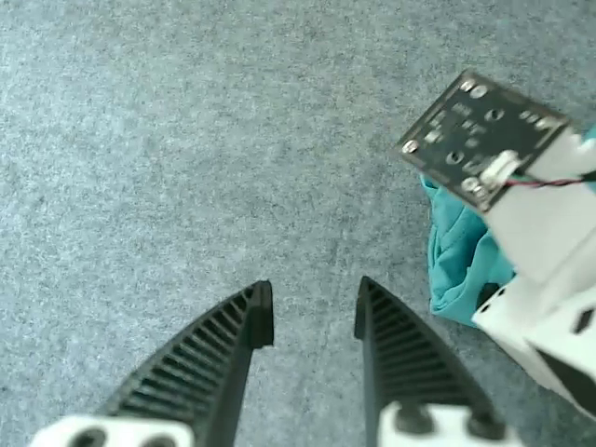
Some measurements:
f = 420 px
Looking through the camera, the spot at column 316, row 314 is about 28.5 cm away.
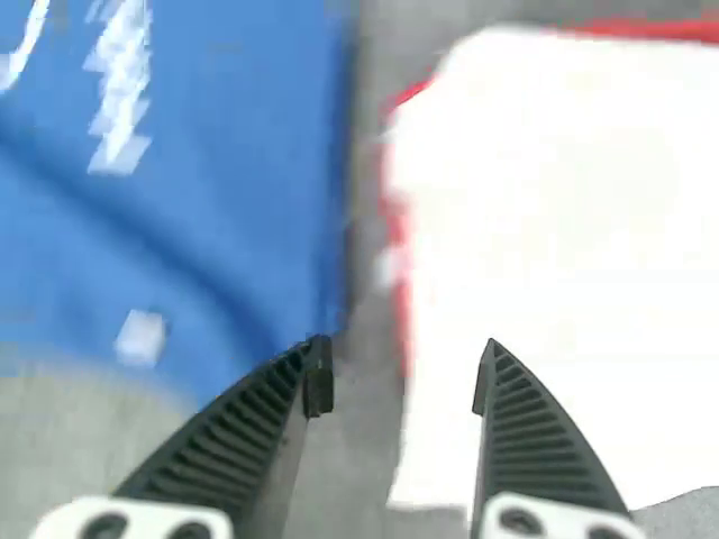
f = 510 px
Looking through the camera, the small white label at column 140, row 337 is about 23.2 cm away.
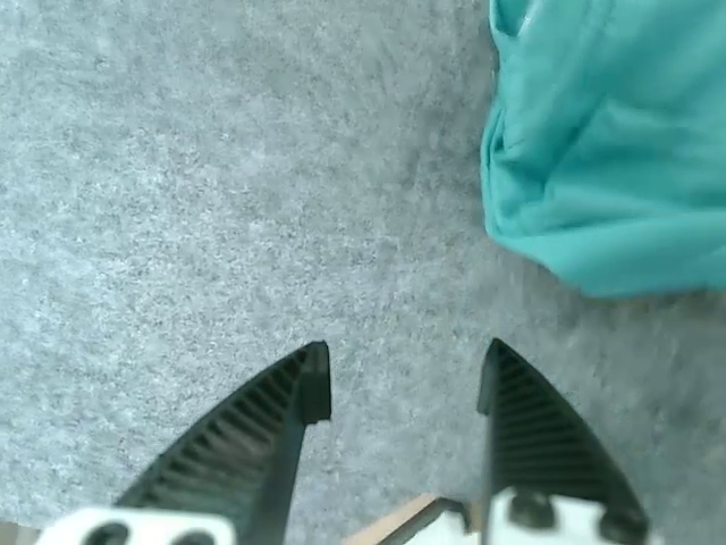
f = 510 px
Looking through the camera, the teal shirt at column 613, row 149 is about 19.5 cm away.
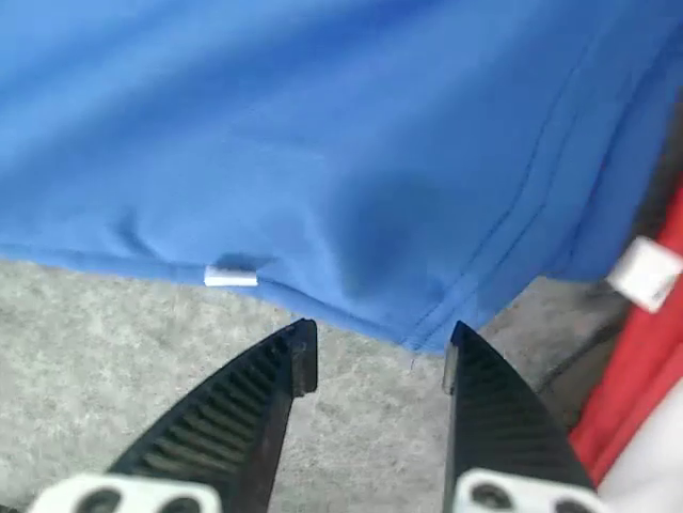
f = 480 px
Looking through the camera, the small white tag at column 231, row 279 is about 12.7 cm away.
